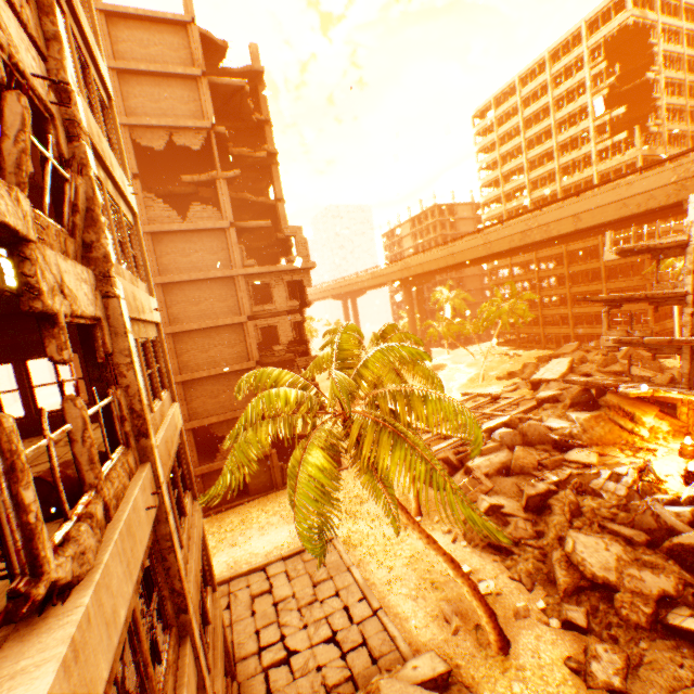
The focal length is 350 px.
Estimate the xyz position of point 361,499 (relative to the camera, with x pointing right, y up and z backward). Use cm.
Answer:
(93, -973, -2216)

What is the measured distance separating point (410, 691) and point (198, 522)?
720 centimetres

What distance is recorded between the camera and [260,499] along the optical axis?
2384 centimetres

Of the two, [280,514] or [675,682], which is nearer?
[675,682]

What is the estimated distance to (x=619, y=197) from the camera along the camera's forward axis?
30016mm

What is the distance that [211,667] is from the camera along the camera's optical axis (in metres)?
7.88

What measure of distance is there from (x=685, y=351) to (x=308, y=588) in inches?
989

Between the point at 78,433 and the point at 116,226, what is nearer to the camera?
the point at 78,433

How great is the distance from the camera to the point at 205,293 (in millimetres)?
22656

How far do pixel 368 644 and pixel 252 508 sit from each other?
13208mm

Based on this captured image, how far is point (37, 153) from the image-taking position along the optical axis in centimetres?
867

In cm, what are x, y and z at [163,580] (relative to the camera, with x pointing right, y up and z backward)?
(-285, -362, -538)

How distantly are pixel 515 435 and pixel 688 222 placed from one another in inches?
652

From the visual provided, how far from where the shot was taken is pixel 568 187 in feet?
159

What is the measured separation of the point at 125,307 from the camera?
5.41m

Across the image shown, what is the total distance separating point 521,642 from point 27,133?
16.3 meters

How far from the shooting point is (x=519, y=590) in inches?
503

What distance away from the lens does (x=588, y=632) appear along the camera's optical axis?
36.0ft

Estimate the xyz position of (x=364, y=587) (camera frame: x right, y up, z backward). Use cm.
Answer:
(73, -980, -1416)

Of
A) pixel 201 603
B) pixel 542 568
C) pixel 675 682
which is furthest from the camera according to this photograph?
pixel 542 568

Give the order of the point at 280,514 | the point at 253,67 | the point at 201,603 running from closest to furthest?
the point at 201,603
the point at 280,514
the point at 253,67

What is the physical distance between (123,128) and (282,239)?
11.9m

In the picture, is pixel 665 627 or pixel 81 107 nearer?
pixel 81 107
